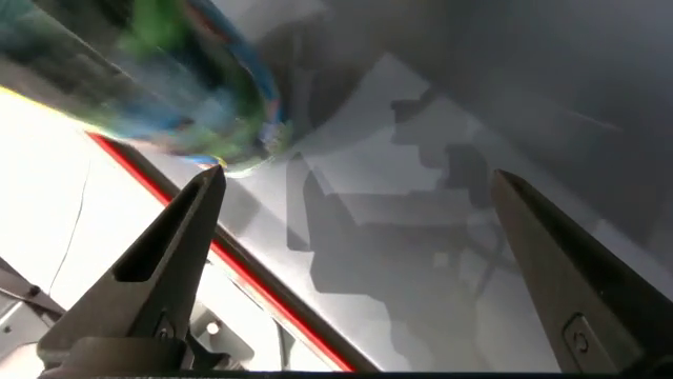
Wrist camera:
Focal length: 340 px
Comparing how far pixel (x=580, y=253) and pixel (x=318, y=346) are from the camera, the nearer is pixel (x=580, y=253).
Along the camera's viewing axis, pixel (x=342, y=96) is 219 mm out.
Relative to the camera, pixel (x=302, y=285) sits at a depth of 208 mm.
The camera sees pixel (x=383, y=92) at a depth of 219 mm.
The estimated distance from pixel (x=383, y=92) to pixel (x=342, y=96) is 26 mm.
